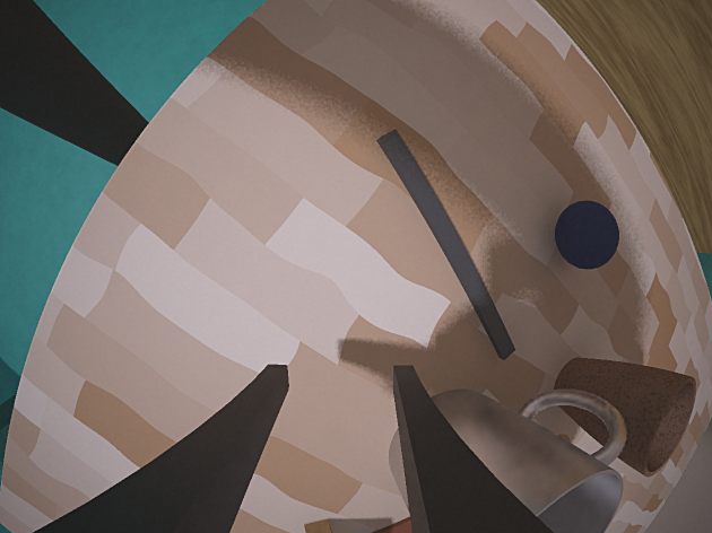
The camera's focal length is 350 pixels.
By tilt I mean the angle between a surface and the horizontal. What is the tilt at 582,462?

90 degrees.

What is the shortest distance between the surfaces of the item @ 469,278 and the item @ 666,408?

2 in.

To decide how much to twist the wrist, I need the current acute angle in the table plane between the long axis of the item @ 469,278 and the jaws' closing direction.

57 degrees.

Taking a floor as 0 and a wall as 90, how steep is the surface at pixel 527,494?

90 degrees.

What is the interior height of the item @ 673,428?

4 in.

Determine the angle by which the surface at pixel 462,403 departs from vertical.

5 degrees.

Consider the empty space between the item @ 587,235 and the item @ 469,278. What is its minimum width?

2 in.

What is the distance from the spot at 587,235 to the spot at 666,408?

4 in.

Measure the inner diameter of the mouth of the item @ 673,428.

2 in.

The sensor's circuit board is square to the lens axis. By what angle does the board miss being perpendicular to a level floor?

75 degrees.

